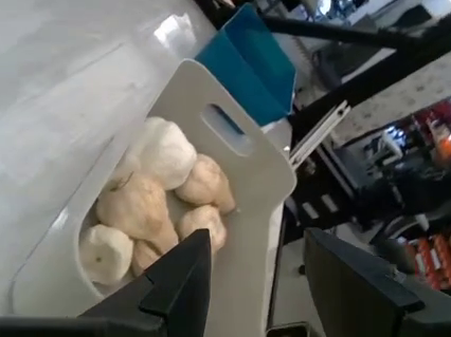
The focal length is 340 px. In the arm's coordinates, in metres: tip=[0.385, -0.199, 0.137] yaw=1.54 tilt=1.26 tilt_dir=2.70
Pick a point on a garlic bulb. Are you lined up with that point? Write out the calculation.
Garlic bulb: at (106, 245)
Spot straight below the gripper: (36, 331)
Offset right in the image ≈ 0.006 m
Offset up in the image ≈ 0.040 m
Image right, in the arm's axes = (cos(yaw), sin(yaw)) = (cos(1.54), sin(1.54)) = (0.031, 1.000)
Image up, in the arm's axes = (-sin(yaw), cos(yaw)) = (-1.000, 0.031)
Move = offset right × image right + offset up × image up = 0.006 × (0.031, 1.000) + 0.040 × (-1.000, 0.031) = (-0.040, 0.007) m
Goal = tip + move = (0.385, -0.199) + (-0.040, 0.007) = (0.345, -0.192) m
Distance to move = √((-0.040)² + 0.007²) = 0.041 m
Lined up (within 0.02 m)? 0.041 ≥ 0.02, so no
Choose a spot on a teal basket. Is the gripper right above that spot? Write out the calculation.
Teal basket: at (264, 94)
Spot straight below the gripper: (36, 331)
Offset right in the image ≈ 0.126 m
Offset up in the image ≈ 0.281 m
Image right, in the arm's axes = (cos(yaw), sin(yaw)) = (cos(1.54), sin(1.54)) = (0.031, 1.000)
Image up, in the arm's axes = (-sin(yaw), cos(yaw)) = (-1.000, 0.031)
Move = offset right × image right + offset up × image up = 0.126 × (0.031, 1.000) + 0.281 × (-1.000, 0.031) = (-0.277, 0.135) m
Goal = tip + move = (0.385, -0.199) + (-0.277, 0.135) = (0.108, -0.064) m
Distance to move = √((-0.277)² + 0.135²) = 0.308 m
Lined up (within 0.02 m)? 0.308 ≥ 0.02, so no
